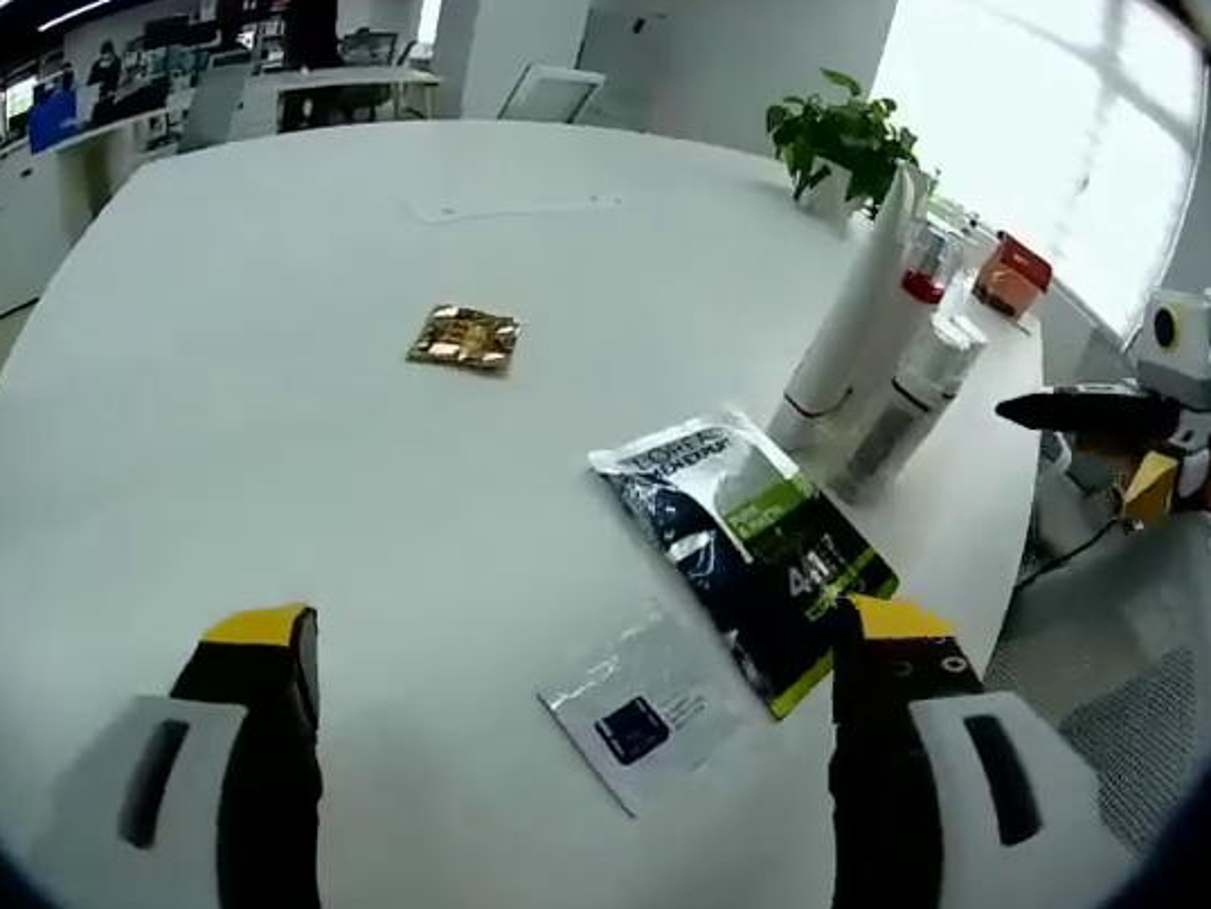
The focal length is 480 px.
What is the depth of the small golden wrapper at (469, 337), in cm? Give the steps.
True span ~ 6.2 cm
Opposite edges: (422, 331), (514, 344)
Span in pixels = sqrt((514 - 422)**2 + (344 - 331)**2) = 93 px
Depth = focal length * true span / span in pixels = 480 * 6.2 / 93 = 32.0 cm
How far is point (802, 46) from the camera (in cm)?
190.8
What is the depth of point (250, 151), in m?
0.607
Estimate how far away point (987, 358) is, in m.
0.550
